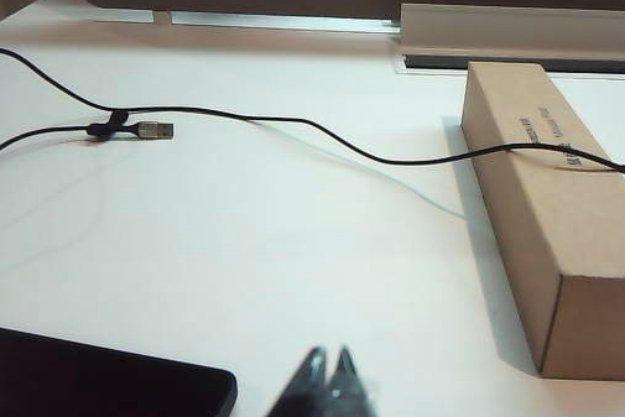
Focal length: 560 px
The distance from the camera to the cardboard box @ (573,232) is 11.5 inches.
With the gripper as reference, the cardboard box @ (573,232) sits to the right.
